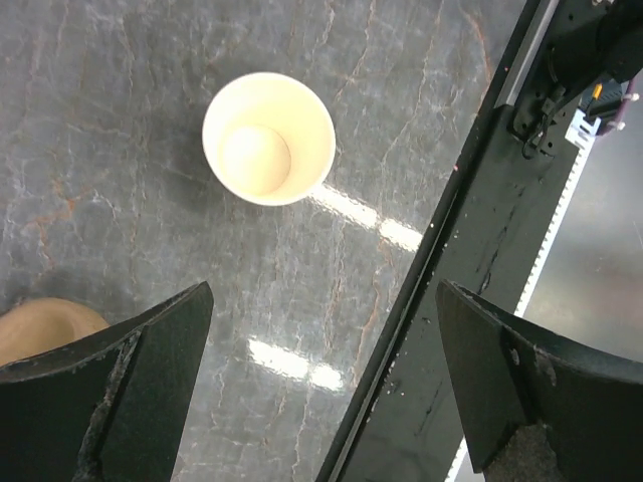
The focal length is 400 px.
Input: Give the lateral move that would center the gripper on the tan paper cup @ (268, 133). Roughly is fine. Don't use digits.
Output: Left two inches
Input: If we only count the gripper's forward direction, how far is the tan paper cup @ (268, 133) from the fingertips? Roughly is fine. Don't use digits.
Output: Eight inches
